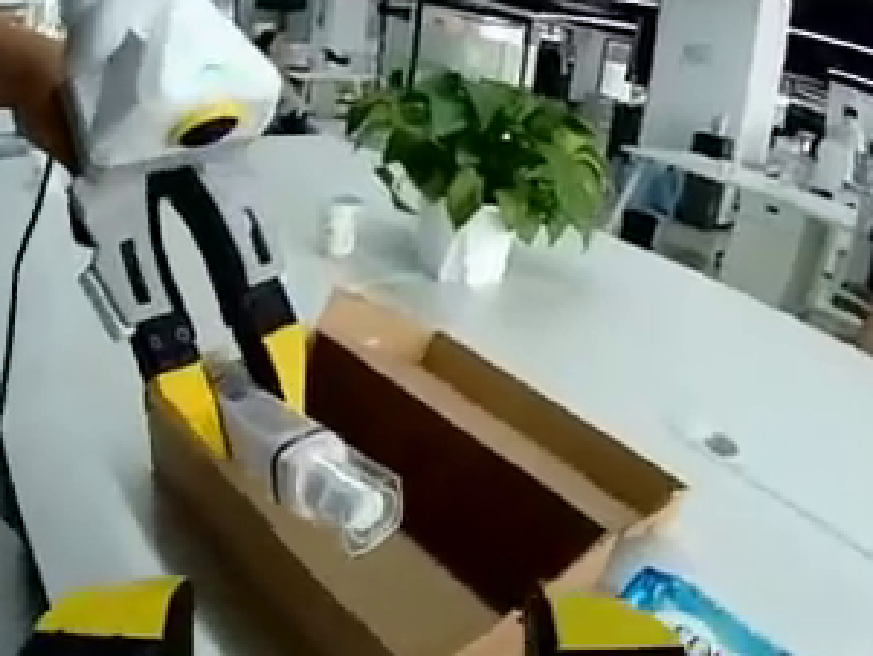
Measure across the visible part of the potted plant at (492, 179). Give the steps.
Actual size ≈ 24.3 cm
Opposite edges: (443, 74), (519, 237)
Apparent size = √((519 - 443)² + (237 - 74)²) = 180 px
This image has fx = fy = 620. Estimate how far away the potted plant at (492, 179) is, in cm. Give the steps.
Depth = focal length · actual size / apparent size = 620 · 24.3 / 180 = 83.7 cm
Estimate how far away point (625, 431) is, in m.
0.571
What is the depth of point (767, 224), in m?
2.699
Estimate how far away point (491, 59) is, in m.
5.624
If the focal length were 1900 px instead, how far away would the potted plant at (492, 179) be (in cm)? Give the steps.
Depth = focal length · actual size / apparent size = 1900 · 24.3 / 180 = 256.5 cm
